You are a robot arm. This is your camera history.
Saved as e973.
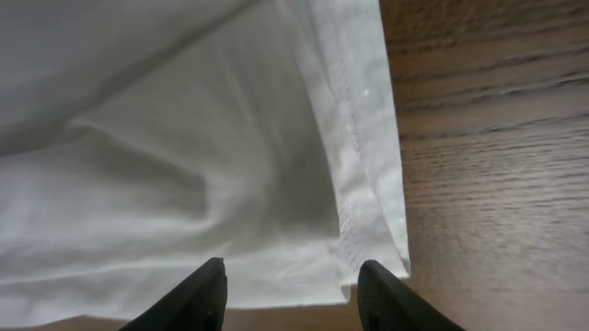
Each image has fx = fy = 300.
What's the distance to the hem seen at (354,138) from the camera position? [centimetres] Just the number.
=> 9.8
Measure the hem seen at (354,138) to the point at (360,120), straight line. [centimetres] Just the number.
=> 0.6
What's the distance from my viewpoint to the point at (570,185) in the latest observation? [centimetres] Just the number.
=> 9.6
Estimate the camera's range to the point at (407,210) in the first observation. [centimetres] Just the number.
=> 11.1
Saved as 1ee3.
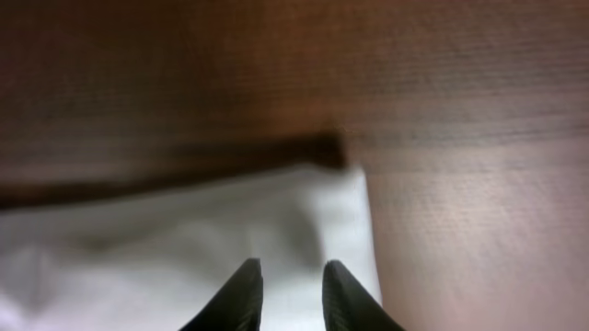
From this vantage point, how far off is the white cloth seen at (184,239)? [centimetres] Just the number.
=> 13.9
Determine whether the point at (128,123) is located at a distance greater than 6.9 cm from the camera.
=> Yes.
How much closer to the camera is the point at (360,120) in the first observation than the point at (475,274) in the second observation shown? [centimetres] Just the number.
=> 4.3
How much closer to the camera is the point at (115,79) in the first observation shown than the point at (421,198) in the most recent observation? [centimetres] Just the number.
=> 2.3
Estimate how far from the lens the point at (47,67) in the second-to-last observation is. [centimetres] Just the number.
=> 10.2
